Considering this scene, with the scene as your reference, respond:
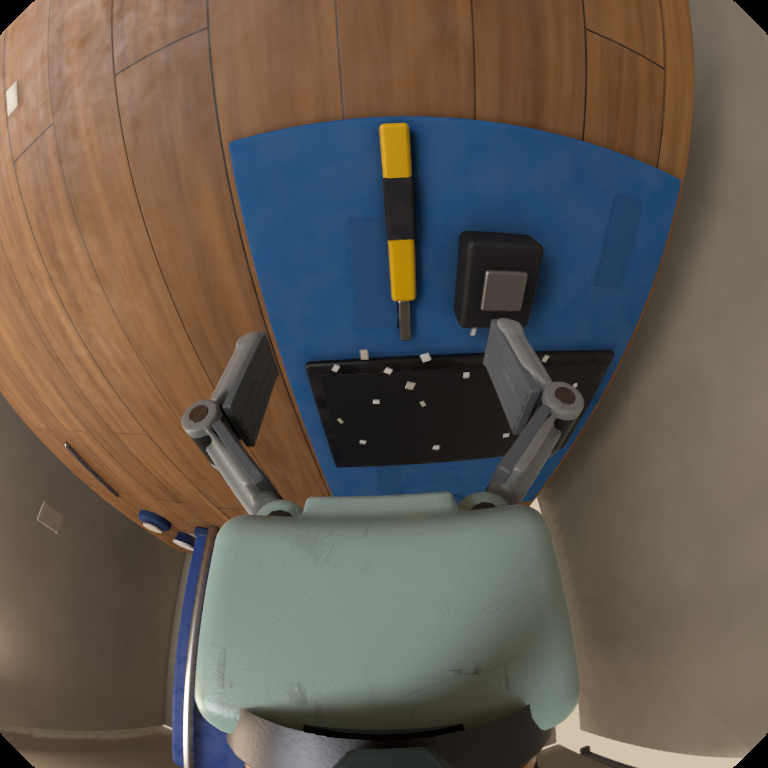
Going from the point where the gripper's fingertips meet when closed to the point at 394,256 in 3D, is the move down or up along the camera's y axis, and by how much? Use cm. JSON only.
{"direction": "up", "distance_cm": 11.9}

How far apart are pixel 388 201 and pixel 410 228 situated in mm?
37

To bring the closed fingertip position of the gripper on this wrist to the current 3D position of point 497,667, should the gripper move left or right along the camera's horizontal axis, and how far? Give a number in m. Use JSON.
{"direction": "right", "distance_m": 0.020}

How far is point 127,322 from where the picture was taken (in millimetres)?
366

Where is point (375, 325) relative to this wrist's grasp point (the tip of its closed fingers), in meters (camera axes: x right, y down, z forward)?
(-0.008, -0.056, 0.252)

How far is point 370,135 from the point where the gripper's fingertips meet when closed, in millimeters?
242

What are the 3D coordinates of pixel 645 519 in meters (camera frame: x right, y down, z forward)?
(1.308, 0.678, 1.073)

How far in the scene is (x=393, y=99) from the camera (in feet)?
0.695

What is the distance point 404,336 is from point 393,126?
0.248 m

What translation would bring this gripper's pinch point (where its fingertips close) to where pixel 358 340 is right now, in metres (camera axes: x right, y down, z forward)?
(-0.031, -0.040, 0.271)

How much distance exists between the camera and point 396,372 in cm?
42.6

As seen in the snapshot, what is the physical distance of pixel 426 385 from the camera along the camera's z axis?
0.444 m

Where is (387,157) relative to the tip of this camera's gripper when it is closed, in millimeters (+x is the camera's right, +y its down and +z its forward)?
(5, -195, 105)

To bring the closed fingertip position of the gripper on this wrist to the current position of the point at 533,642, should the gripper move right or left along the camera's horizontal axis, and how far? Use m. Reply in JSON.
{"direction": "right", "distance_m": 0.027}

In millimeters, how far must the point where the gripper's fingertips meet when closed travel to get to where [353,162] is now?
233

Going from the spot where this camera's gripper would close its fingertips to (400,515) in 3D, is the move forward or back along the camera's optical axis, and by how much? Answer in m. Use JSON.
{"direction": "back", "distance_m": 0.077}

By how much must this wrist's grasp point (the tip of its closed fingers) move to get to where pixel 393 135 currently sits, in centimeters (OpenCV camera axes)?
(1.1, -21.2, 8.9)

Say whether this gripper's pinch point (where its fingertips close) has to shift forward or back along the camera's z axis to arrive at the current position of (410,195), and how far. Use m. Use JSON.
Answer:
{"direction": "forward", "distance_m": 0.132}

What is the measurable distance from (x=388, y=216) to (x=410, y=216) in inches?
0.87

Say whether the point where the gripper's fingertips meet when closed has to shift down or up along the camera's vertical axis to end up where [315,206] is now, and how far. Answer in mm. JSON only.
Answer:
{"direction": "up", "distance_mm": 167}
